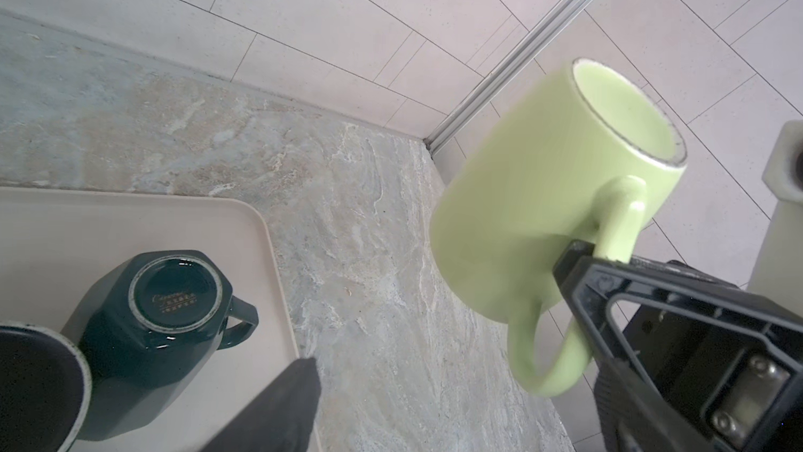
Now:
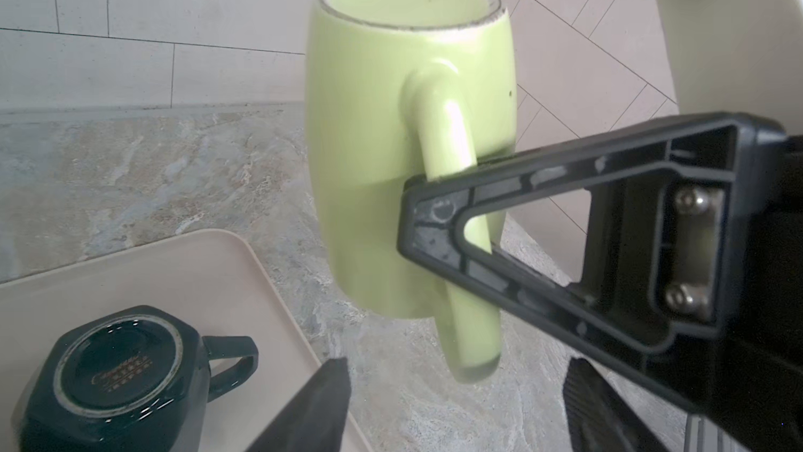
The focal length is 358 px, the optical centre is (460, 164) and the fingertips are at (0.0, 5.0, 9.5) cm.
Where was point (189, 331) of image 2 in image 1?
[227, 286]
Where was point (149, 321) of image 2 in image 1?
[203, 266]
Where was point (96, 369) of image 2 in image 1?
[158, 291]
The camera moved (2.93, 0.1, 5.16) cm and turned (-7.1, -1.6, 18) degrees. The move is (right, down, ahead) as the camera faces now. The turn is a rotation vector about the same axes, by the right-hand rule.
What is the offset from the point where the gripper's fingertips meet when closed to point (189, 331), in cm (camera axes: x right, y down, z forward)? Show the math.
Same point in image 1: (227, 286)
Lens distortion: small
Without the rotation = (227, 286) rotated by (7.1, 1.6, -18) degrees = (290, 297)
Parallax in x = 290 − 189 = 101 px
Pixels from centre = 290 − 460 = -170 px
Depth = (focal length × move right − pixels from centre × move ahead) / parallax = (358 × 2.93 − (-170) × 5.16) / 101 = (1048.94 − (-877.2)) / 101 = 1926.14 / 101 = 19.1 cm
Right of the camera ≈ -14.5 cm
Down from the camera ≈ 8.3 cm
From the fingertips = (right, down, depth) − fingertips = (-14.5, 8.3, 19.1) − (0.0, 5.0, 9.5) = (-14.5, 3.3, 9.6) cm
If I closed now, would that point be between the fingertips? no
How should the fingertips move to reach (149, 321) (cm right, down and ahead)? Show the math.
Same point in image 1: (203, 266)
Lens distortion: small
Without the rotation = (203, 266) rotated by (7.1, 1.6, -18) degrees = (262, 287)
Parallax in x = 262 − 149 = 113 px
Pixels from centre = 262 − 460 = -198 px
Depth = (focal length × move right − pixels from centre × move ahead) / parallax = (358 × 2.93 − (-198) × 5.16) / 113 = (1048.94 − (-1021.68)) / 113 = 2070.62 / 113 = 18.3 cm
Right of the camera ≈ -15.9 cm
Down from the camera ≈ 7.5 cm
From the fingertips = (right, down, depth) − fingertips = (-15.9, 7.5, 18.3) − (0.0, 5.0, 9.5) = (-15.9, 2.5, 8.8) cm
If I closed now, would that point be between the fingertips? no
